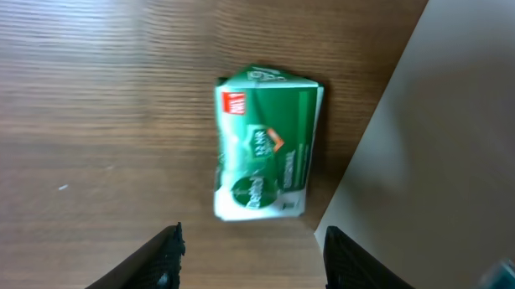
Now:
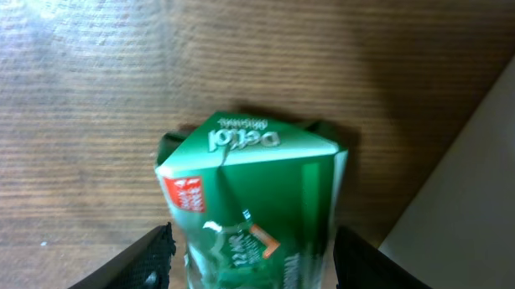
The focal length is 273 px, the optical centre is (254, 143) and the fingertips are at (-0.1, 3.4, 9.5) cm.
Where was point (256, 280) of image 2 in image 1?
[267, 168]
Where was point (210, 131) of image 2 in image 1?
[247, 71]
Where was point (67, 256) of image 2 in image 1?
[126, 178]
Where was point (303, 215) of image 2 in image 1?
[298, 125]
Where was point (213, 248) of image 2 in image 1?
[244, 141]
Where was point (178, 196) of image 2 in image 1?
[229, 104]
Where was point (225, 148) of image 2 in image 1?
[257, 80]
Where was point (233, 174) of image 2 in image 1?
[261, 94]
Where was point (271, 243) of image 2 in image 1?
[279, 141]
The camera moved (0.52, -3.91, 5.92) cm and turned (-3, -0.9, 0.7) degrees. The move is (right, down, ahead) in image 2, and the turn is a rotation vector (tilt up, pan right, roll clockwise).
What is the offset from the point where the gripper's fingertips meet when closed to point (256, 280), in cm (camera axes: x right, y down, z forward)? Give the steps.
Match in image 1: (267, 168)
Lens distortion: small
Without the rotation = (267, 168) rotated by (3, 0.9, -0.7) degrees = (271, 153)
Shift in y = 153 - 280 = -127 px
Pixels from centre = 153 - 143 = 10 px
Depth = (focal length * move down - pixels from centre * move ahead) / shift = (273 * (-3.91) - 10 * 5.92) / (-127) = (-1067.43 - 59.2) / (-127) = -1126.63 / (-127) = 8.9 cm
Right of the camera = (x - centre x) * depth / focal length = (256 - 254) * 8.9 / 273 = 0.1 cm
Down from the camera = (y - centre y) * depth / focal length = (280 - 143) * 8.9 / 273 = 4.5 cm
Offset = (right, down, depth) - fingertips = (0.1, 4.5, 8.9) - (-0.1, 3.4, 9.5) = (0.2, 1.1, -0.6) cm
Between the fingers? yes
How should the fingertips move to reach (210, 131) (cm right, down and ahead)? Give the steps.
Match in image 1: (247, 71)
Lens distortion: small
Without the rotation = (247, 71) rotated by (3, 0.9, -0.7) degrees = (250, 56)
Shift in y = 56 - 131 = -75 px
Pixels from centre = 56 - 143 = -87 px
Depth = (focal length * move down - pixels from centre * move ahead) / shift = (273 * (-3.91) - (-87) * 5.92) / (-75) = (-1067.43 - (-515.04)) / (-75) = -552.39 / (-75) = 7.4 cm
Right of the camera = (x - centre x) * depth / focal length = (210 - 254) * 7.4 / 273 = -1.2 cm
Down from the camera = (y - centre y) * depth / focal length = (131 - 143) * 7.4 / 273 = -0.3 cm
Offset = (right, down, depth) - fingertips = (-1.2, -0.3, 7.4) - (-0.1, 3.4, 9.5) = (-1.1, -3.7, -2.1) cm
Between the fingers? no
